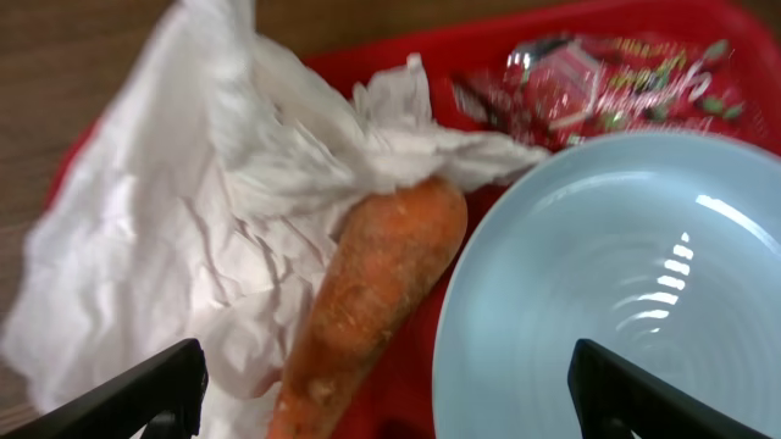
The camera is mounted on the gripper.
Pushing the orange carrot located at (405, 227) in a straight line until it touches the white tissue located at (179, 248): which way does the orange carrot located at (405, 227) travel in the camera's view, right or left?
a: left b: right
a
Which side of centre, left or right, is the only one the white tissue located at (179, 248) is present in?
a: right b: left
b
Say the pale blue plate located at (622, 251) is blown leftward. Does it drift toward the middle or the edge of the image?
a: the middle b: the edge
a
